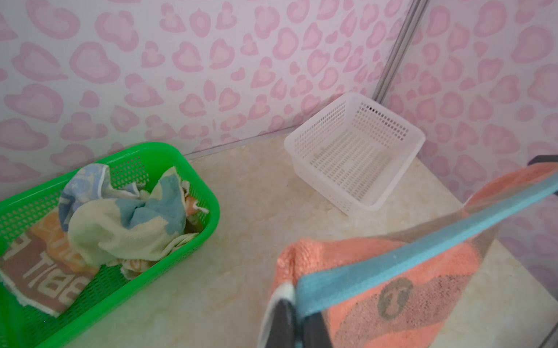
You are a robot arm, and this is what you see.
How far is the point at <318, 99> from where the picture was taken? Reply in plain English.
Along the camera's viewing axis, the point at <318, 99> is 77.2 cm out.
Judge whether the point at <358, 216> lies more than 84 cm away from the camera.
no
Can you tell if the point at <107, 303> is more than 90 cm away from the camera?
no
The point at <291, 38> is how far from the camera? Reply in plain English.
Along the camera's viewing axis, the point at <291, 38> is 58.8 cm out.
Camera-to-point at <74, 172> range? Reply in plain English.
Measured from the camera, the point at <74, 172> is 49.1 cm away.
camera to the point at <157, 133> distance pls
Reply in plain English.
The point at <157, 133> is at a depth of 61.5 cm.
